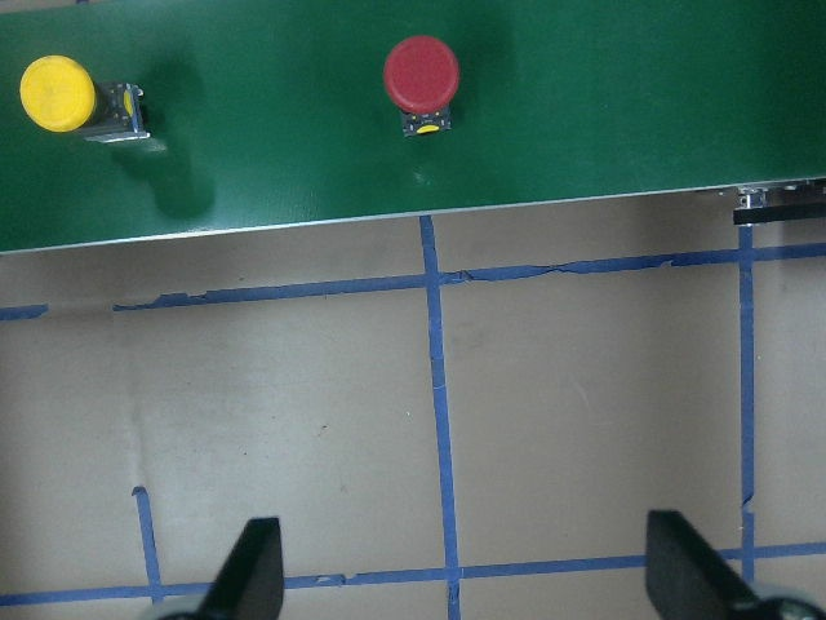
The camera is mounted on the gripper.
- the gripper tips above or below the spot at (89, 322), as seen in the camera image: below
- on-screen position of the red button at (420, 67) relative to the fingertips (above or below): above
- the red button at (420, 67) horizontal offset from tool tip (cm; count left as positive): 1.0
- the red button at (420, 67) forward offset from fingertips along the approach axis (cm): 17.9
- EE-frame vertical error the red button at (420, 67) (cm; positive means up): 16.8
